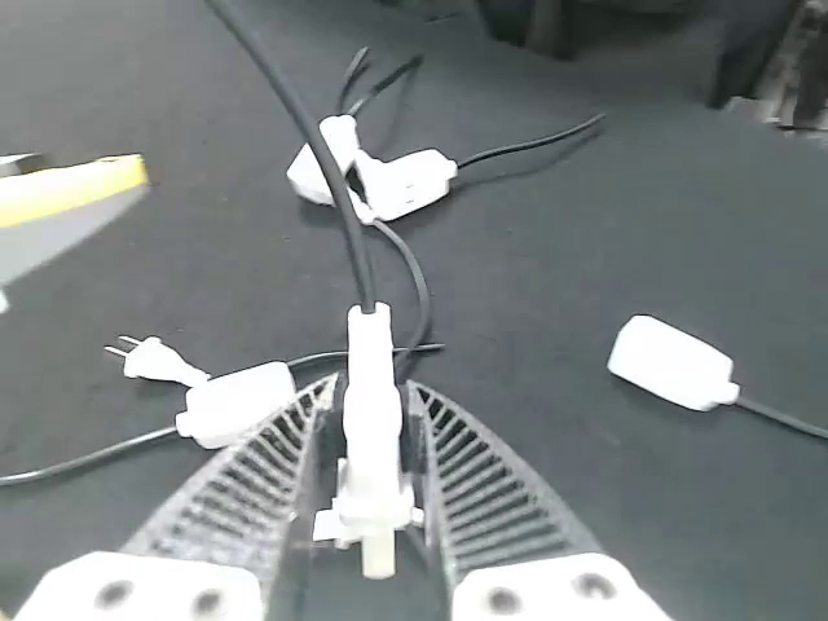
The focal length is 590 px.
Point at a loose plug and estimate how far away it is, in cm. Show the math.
Location: (144, 359)
Edge pixels: (155, 379), (161, 339)
Size in pixels = sqrt((161 - 155)^2 + (379 - 339)^2) = 40 px
Actual size ≈ 2.1 cm
Distance from the camera = focal length * actual size / size in pixels = 590 * 2.1 / 40 = 31.0 cm
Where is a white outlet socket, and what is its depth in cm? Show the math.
Location: (673, 364)
Edge pixels: (662, 397), (693, 336)
Size in pixels = sqrt((693 - 662)^2 + (397 - 336)^2) = 68 px
Actual size ≈ 3.3 cm
Distance from the camera = focal length * actual size / size in pixels = 590 * 3.3 / 68 = 28.6 cm
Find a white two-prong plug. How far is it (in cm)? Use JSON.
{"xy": [365, 427], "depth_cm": 11.8}
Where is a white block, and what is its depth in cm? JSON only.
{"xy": [234, 401], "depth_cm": 27.8}
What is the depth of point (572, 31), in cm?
45.4
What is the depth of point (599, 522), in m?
0.26
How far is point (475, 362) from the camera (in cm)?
30.4
